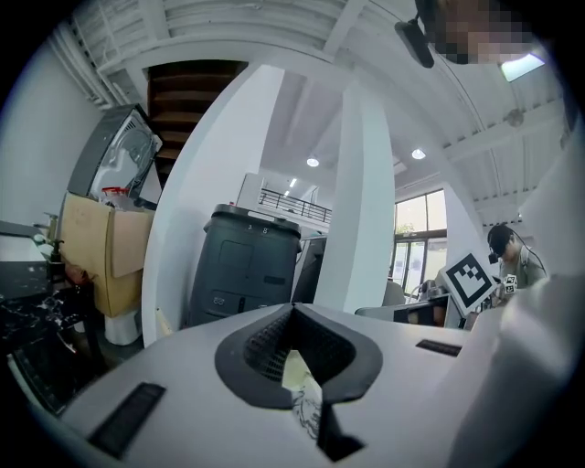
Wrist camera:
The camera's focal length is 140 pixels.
the spot at pixel (196,295) distance from lens: 0.60m
far object the spot at pixel (406,196) vs the spot at pixel (387,134): The spot at pixel (406,196)
depth at the spot at pixel (302,132): 4.40m
range offset the spot at pixel (305,132) behind the spot at pixel (240,319): 4.28m
